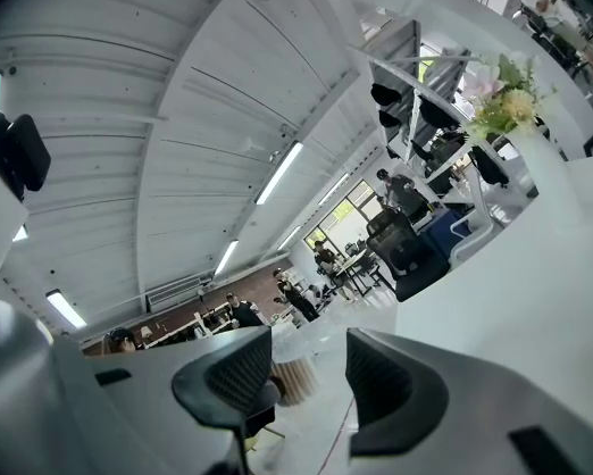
The range from the camera to the spot at pixel (x=319, y=128) is 2.7m.
In the depth comparison of the spot at pixel (x=209, y=308) and the spot at pixel (x=202, y=233), the closer one is the spot at pixel (x=202, y=233).
Looking at the spot at pixel (x=160, y=285) and the spot at pixel (x=259, y=301), the camera sits closer to the spot at pixel (x=160, y=285).
Measured point to point, the spot at pixel (x=160, y=285) and the spot at pixel (x=319, y=128) are 4.3m apart.
